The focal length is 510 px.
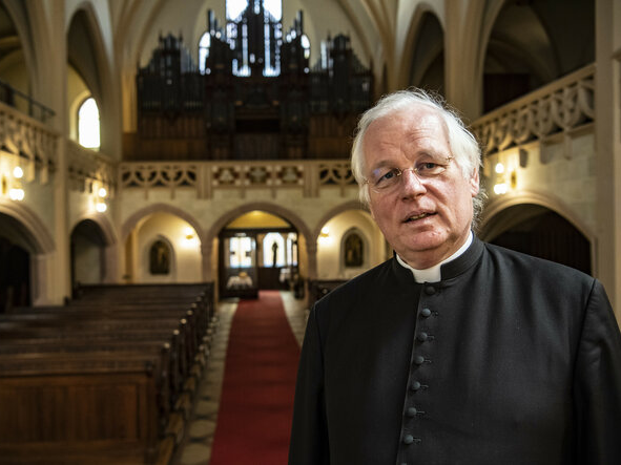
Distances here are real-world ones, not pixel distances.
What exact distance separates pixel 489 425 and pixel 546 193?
7.05 m

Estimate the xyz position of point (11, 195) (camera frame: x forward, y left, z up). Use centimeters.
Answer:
(810, 484, 59)

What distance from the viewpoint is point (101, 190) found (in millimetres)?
12256

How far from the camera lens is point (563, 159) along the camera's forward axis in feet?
23.0

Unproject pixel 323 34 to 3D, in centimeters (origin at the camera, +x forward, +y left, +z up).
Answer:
(1720, -42, 673)

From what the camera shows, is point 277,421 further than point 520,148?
No

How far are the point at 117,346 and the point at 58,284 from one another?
15.4 ft

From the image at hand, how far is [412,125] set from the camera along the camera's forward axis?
1281 mm

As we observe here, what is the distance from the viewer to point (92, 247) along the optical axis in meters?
14.5

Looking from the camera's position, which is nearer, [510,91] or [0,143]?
[0,143]

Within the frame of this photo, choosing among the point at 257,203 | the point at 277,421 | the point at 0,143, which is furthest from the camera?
the point at 257,203

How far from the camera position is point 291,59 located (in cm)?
1596

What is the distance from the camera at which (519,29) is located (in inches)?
524

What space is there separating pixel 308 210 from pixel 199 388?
7.85 m

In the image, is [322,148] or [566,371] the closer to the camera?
[566,371]

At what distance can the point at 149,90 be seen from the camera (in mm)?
15377

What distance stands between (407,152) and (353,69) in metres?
15.7

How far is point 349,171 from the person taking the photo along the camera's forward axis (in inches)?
588

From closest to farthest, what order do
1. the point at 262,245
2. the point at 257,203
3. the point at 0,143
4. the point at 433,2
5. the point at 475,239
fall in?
1. the point at 475,239
2. the point at 0,143
3. the point at 433,2
4. the point at 257,203
5. the point at 262,245

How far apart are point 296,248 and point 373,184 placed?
17.2m

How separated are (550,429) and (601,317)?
0.27 meters

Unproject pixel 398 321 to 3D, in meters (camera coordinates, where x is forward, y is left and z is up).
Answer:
(1.38, -0.24, -0.24)

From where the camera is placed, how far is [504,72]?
15.0 metres
